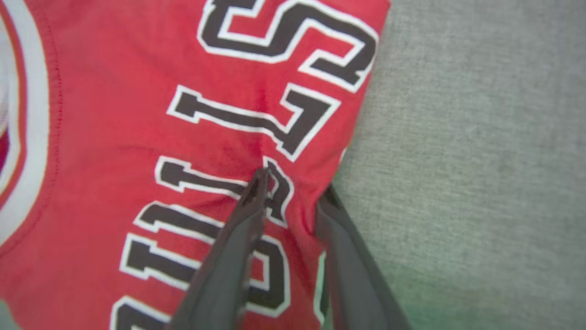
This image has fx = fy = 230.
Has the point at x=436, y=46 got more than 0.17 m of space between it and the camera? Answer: No.
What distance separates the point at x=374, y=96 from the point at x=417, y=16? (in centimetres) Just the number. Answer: 3.9
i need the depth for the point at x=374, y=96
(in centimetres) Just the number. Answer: 9.2
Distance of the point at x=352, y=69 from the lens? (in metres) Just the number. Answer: 0.077
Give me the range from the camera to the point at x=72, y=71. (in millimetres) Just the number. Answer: 109
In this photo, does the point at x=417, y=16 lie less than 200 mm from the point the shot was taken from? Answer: Yes.
